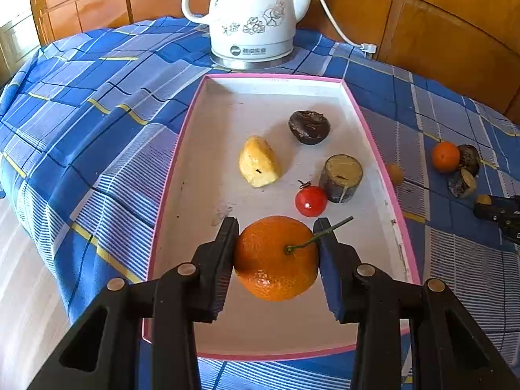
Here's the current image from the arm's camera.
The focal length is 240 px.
Suppose the small red fruit seen at (310, 201) were placed in the white electric kettle's spot. Would it appear larger in the camera image than it does now?
No.

A robot must reject the incorrect claim about distance to the camera. Which does it reject: the white electric kettle is nearer or the small red fruit seen at (310, 201) is nearer?
The white electric kettle is nearer.

